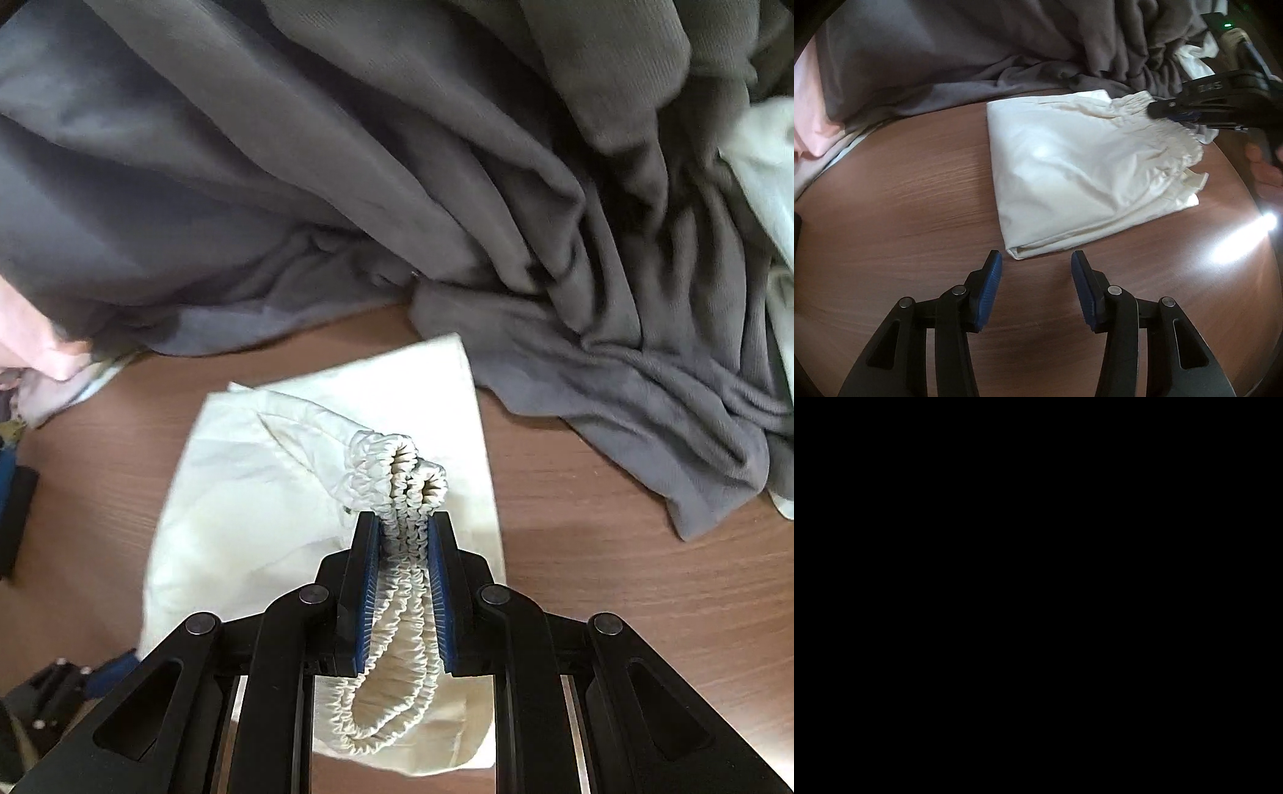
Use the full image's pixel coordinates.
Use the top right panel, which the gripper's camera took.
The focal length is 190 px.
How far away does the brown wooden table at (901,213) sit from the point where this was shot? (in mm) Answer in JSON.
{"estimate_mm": 156}
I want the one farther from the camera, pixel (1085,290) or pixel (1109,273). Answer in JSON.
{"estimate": "pixel (1109,273)"}
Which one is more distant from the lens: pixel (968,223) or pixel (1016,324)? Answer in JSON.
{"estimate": "pixel (968,223)"}
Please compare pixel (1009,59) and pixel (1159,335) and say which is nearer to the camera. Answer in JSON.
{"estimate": "pixel (1159,335)"}
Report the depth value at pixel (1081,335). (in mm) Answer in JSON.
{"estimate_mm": 102}
